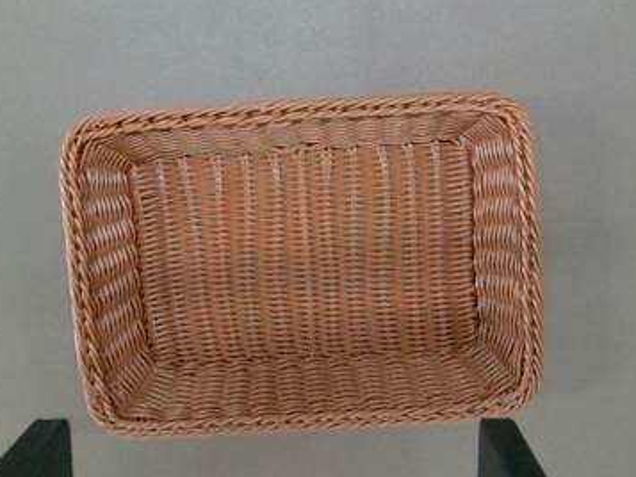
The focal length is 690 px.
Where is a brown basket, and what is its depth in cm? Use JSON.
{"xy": [293, 264], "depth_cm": 55.9}
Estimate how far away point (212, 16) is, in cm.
54.6
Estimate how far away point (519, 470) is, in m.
0.125
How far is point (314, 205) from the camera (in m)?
0.554
